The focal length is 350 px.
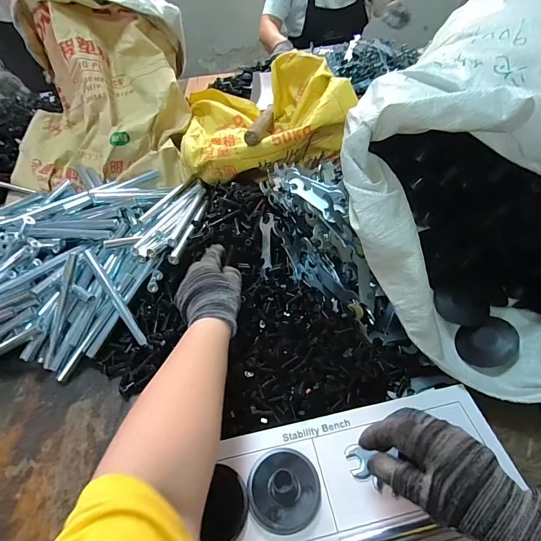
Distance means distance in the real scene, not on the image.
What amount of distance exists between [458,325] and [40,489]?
55.5 cm

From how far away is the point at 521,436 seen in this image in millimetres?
408

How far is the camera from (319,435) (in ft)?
1.301

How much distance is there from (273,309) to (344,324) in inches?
3.69

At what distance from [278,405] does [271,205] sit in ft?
0.908

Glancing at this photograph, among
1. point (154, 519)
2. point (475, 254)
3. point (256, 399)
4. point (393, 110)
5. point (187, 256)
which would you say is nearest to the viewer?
point (154, 519)

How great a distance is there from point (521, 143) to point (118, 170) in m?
0.677

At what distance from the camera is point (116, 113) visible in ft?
2.466

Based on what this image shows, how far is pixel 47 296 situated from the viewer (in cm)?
54.7

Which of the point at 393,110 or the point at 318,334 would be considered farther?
the point at 318,334

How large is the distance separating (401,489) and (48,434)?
0.433 metres

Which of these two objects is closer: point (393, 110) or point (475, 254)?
point (393, 110)

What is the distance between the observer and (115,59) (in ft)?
2.593

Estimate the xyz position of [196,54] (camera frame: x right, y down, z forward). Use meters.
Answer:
(-0.466, -1.351, 2.212)

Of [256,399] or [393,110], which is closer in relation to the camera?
[393,110]

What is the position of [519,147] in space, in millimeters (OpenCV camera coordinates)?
(253, -126, 361)

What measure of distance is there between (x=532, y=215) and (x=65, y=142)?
842 mm

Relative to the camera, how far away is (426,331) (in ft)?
1.421

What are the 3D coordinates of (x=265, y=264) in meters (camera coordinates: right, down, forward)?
(-0.007, -0.009, 0.500)

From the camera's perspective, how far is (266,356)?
17.72 inches

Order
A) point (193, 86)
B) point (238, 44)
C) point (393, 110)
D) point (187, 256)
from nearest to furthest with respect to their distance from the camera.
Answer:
point (393, 110) < point (187, 256) < point (193, 86) < point (238, 44)

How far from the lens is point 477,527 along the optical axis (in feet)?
0.796

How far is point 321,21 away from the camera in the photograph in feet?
4.772
